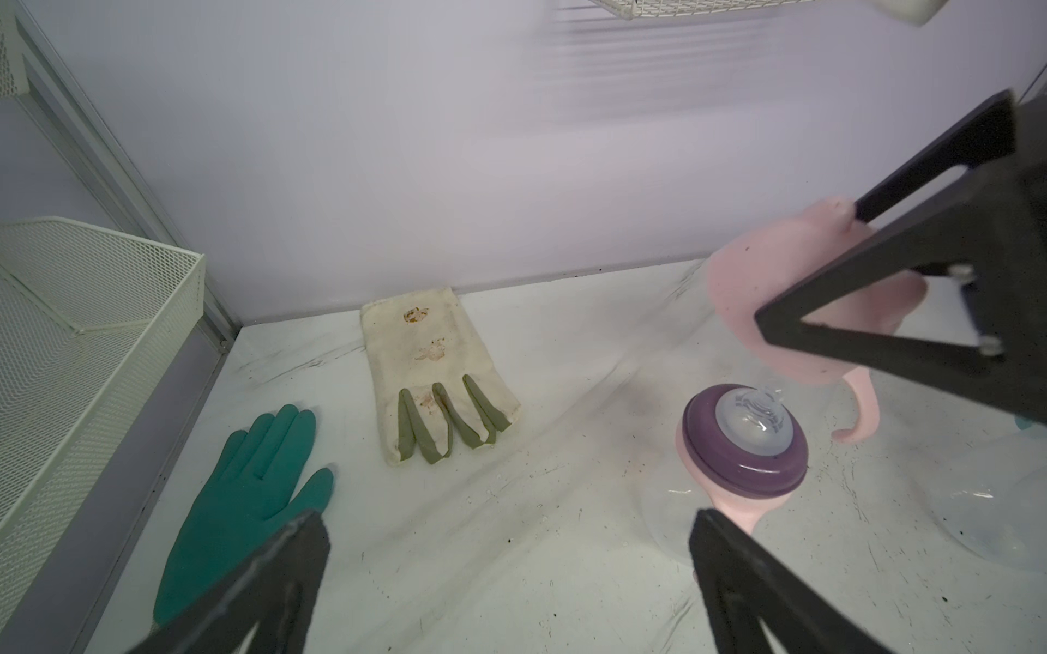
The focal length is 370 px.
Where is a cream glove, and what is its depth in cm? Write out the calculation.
Pixel: (435, 362)
Edges: (373, 389), (492, 361)
Apparent size = √((492 − 373)² + (389 − 361)²) = 122 px
Actual size ≈ 13.9 cm
Distance = focal length × actual size / apparent size = 370 × 13.9 / 122 = 42.2 cm
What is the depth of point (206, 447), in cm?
38.8
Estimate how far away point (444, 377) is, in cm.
42.8
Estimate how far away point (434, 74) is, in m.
0.396
